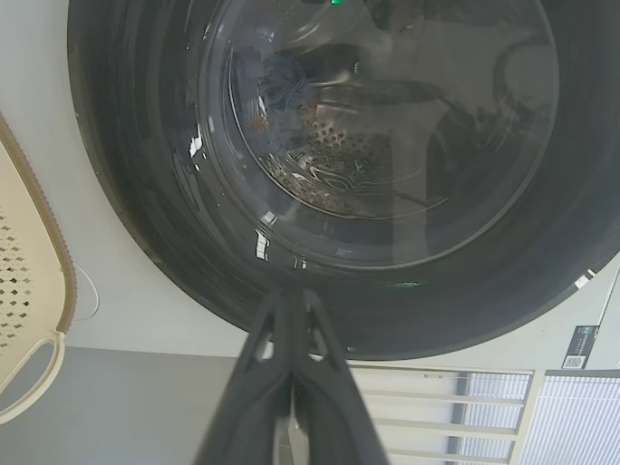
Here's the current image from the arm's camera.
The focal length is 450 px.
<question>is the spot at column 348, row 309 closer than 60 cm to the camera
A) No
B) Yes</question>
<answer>B) Yes</answer>
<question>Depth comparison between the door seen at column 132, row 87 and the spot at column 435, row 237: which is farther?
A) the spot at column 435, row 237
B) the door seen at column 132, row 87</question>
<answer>A) the spot at column 435, row 237</answer>
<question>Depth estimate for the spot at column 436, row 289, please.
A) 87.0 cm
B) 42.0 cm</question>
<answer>B) 42.0 cm</answer>
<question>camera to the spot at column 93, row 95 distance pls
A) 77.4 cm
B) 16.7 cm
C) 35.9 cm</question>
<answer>C) 35.9 cm</answer>
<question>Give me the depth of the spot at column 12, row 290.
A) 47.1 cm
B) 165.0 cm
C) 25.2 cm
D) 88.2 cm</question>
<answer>A) 47.1 cm</answer>
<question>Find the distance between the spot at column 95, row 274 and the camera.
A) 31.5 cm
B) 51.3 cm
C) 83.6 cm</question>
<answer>B) 51.3 cm</answer>
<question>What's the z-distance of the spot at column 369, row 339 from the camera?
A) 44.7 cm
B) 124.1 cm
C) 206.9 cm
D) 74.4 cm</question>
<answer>A) 44.7 cm</answer>
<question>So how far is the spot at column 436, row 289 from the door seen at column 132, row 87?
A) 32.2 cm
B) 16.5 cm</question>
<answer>A) 32.2 cm</answer>
